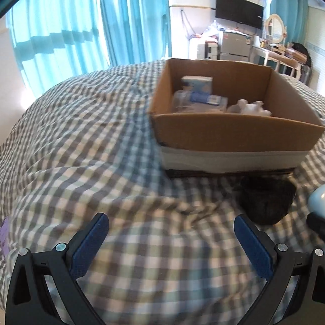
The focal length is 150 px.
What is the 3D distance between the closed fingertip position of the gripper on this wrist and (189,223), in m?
0.044

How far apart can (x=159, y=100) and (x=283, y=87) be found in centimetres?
22.9

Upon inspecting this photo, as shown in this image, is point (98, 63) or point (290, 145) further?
point (98, 63)

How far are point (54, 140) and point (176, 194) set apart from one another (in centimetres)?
19.3

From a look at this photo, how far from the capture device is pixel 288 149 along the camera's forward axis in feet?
0.461

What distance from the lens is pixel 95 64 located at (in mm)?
1396

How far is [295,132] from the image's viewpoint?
0.120 metres

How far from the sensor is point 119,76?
0.459 m

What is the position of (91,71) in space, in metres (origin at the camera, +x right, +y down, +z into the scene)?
(-0.780, -1.010, 1.343)

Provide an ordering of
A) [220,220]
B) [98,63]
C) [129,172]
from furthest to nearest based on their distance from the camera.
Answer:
[98,63]
[129,172]
[220,220]

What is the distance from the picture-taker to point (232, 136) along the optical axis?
13.8 centimetres

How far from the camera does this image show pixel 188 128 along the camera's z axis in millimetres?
139

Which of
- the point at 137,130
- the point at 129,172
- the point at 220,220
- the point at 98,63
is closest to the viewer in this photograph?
the point at 220,220

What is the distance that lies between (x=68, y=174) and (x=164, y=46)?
7.626ft

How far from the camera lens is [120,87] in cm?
37.2

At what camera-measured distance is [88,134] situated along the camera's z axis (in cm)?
20.5

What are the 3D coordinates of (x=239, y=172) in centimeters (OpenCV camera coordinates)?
(10.1, 1.3, 18.5)

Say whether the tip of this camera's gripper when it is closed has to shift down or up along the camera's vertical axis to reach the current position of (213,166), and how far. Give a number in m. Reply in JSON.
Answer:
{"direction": "up", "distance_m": 0.038}

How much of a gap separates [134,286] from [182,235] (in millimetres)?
68

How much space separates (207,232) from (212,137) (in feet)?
0.321

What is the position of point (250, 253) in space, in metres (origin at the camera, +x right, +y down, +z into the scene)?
(0.055, 0.056, 0.072)

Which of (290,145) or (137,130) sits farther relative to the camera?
(137,130)

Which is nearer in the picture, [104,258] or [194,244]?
[104,258]

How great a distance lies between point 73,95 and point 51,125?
0.133 metres

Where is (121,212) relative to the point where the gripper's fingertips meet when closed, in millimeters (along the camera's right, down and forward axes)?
(-45, 2, 3)

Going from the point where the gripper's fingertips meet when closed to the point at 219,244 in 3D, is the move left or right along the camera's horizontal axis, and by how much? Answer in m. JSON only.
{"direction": "right", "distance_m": 0.050}

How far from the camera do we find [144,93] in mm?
352
